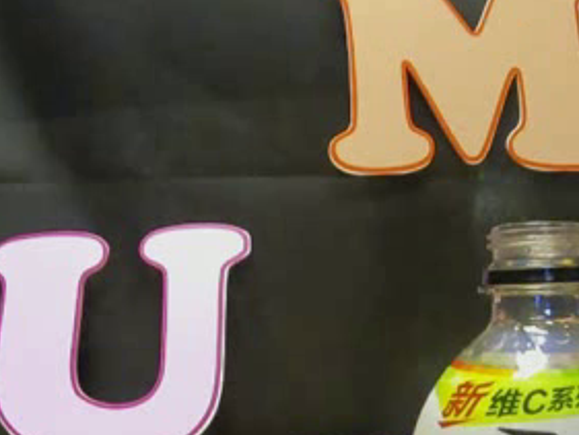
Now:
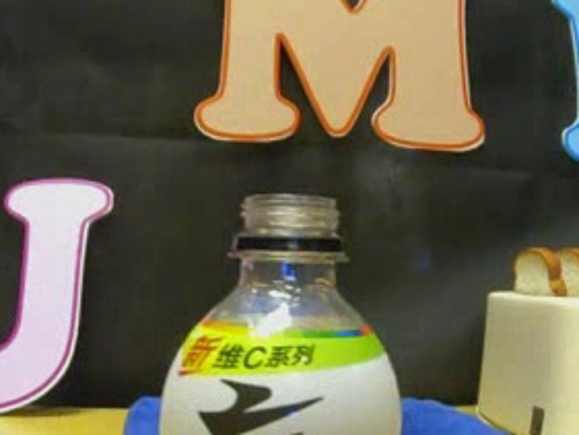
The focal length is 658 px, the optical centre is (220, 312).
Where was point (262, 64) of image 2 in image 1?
[391, 94]
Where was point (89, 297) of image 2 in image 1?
[233, 343]
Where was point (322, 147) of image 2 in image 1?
[457, 176]
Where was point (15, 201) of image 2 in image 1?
[150, 248]
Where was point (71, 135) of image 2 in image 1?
[201, 178]
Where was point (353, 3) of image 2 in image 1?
[472, 24]
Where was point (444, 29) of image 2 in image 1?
[565, 46]
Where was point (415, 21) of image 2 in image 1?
[536, 39]
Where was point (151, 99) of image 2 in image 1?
[280, 137]
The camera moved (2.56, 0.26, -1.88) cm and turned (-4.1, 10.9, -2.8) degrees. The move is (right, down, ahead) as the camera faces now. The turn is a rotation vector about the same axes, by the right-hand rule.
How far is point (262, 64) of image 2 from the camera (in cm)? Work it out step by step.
In image 1: (391, 94)
Lens distortion: too large to triangulate
Depth ≈ 69.8 cm
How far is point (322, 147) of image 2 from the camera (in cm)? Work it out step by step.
In image 1: (457, 176)
Lens distortion: too large to triangulate
Depth ≈ 72.5 cm
